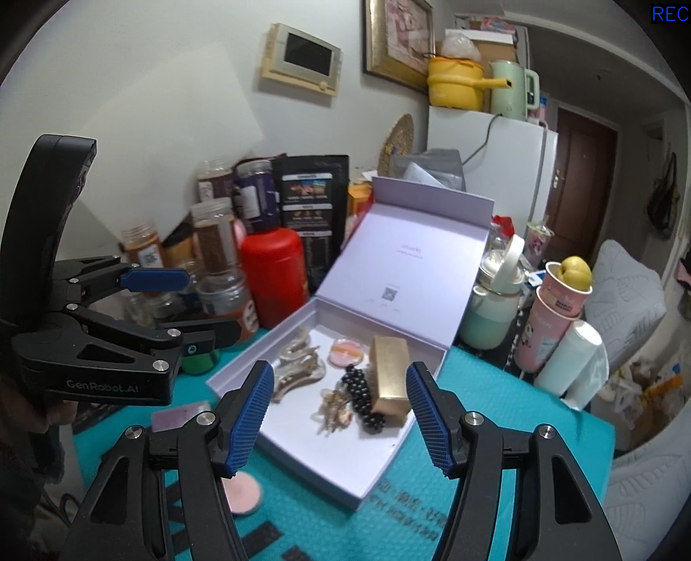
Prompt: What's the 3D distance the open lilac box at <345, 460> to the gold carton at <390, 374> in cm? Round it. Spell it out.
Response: eleven centimetres

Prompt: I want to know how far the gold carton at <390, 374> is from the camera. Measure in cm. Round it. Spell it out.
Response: twenty-nine centimetres

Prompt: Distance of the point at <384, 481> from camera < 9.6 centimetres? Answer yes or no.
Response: no

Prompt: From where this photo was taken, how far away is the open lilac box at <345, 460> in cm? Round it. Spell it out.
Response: twenty-six centimetres

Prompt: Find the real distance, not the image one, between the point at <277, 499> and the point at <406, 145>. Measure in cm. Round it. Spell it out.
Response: eighty-five centimetres

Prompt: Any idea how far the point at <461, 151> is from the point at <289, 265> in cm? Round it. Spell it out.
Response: eighty-three centimetres

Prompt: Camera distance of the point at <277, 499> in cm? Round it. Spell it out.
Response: twenty-two centimetres

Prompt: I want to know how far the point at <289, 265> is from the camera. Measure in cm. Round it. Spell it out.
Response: thirty-nine centimetres

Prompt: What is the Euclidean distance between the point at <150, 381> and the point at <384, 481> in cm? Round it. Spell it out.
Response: twenty-seven centimetres

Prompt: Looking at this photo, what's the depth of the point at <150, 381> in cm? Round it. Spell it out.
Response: eight centimetres

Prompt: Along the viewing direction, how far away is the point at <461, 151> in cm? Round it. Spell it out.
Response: eighty-one centimetres

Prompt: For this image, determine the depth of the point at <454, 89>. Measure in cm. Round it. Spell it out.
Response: sixty-seven centimetres

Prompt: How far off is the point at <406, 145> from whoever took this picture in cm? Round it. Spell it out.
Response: sixty-eight centimetres

